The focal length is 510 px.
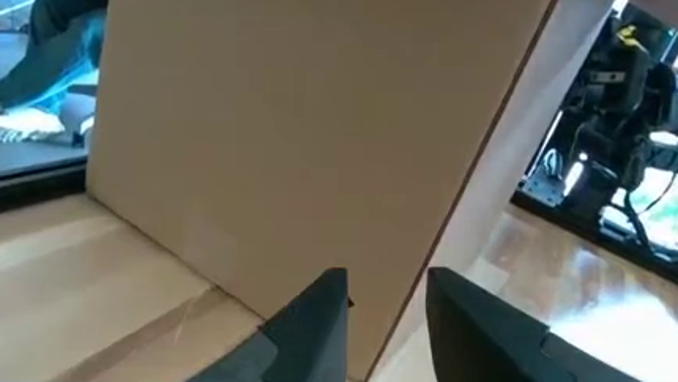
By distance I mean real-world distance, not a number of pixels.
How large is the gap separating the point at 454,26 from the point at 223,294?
22.5 cm

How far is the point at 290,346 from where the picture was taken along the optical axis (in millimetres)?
69

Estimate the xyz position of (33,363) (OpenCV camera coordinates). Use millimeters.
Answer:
(-155, 88, 255)

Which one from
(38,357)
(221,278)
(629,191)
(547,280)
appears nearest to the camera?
(38,357)

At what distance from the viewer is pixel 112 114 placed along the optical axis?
360 mm

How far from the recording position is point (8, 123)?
144.5cm

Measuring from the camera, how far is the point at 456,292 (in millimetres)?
88

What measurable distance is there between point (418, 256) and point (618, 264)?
466 millimetres

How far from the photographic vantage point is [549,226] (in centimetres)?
66.1

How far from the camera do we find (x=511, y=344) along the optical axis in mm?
68

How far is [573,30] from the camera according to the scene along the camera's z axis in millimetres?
250

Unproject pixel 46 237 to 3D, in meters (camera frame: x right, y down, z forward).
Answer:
(-0.199, 0.032, 0.345)

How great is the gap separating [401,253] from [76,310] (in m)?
0.192

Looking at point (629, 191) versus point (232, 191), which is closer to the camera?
point (232, 191)

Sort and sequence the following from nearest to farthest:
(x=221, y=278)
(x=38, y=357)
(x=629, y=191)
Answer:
(x=38, y=357), (x=221, y=278), (x=629, y=191)

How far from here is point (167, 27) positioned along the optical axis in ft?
1.024

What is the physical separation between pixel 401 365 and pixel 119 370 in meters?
0.176

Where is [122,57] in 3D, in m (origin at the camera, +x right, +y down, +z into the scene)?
(-0.143, -0.088, 0.340)

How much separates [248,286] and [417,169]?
14.3 centimetres

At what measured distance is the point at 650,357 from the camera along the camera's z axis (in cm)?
43.2

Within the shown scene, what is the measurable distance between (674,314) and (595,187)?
7.89 inches
